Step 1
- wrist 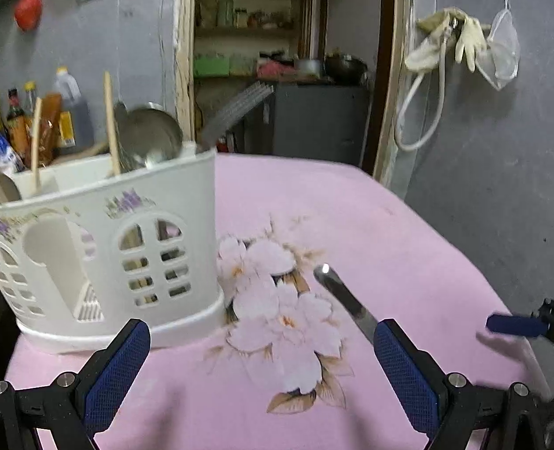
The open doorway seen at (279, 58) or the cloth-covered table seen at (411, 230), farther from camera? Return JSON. {"answer": "open doorway"}
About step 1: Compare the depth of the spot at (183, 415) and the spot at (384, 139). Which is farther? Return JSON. {"answer": "spot at (384, 139)"}
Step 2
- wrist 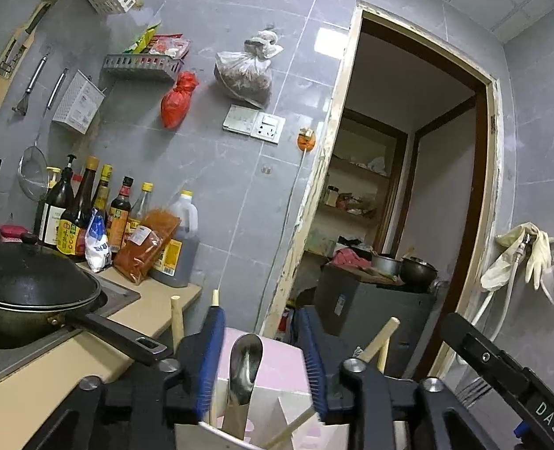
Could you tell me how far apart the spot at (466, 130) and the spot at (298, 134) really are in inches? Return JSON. {"answer_in": 48.0}
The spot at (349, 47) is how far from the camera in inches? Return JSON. {"answer_in": 31.6}
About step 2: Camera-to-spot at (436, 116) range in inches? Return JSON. {"answer_in": 64.6}
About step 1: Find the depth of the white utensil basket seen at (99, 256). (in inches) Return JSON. {"answer_in": 4.7}
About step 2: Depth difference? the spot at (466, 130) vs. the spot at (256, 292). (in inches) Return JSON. {"answer_in": 19.1}
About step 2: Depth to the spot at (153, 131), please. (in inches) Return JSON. {"answer_in": 29.7}
